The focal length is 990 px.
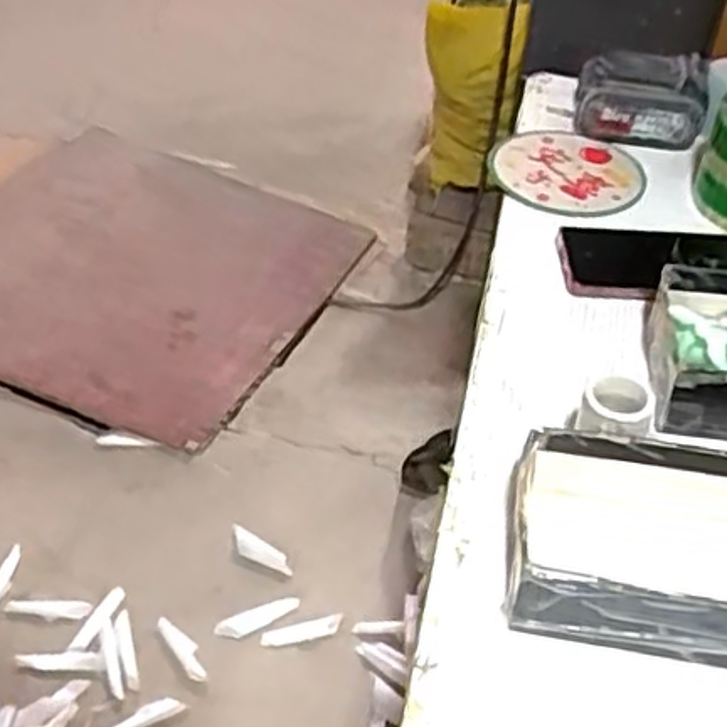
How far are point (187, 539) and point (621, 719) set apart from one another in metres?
1.145

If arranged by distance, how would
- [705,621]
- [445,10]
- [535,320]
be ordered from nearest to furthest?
[705,621]
[535,320]
[445,10]

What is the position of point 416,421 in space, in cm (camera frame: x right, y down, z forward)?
(9.4, 10.2, 173.5)

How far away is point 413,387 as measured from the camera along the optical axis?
1.809 meters

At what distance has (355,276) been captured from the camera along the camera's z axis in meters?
2.061

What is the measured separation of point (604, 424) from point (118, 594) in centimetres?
108.0

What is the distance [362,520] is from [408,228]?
74.9 centimetres

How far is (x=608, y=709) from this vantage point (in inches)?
18.92

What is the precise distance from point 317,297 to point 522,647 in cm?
153.2

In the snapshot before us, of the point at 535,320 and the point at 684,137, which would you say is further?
the point at 684,137

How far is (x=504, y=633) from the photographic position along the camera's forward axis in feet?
1.681

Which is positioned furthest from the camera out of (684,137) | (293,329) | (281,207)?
(281,207)

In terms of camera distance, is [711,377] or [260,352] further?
[260,352]

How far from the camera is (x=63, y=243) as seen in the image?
1.931 metres

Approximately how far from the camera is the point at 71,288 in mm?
1861

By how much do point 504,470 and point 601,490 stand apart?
62 mm

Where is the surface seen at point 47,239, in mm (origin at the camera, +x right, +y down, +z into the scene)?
(-610, -239, 1928)

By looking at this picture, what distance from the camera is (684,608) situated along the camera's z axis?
0.474 m

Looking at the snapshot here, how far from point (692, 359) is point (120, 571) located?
1.102 meters

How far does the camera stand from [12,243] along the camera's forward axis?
1.884 meters

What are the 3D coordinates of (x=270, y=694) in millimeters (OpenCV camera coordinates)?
(-130, 461, 1385)

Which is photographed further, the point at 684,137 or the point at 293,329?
the point at 293,329

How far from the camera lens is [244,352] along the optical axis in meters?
1.851
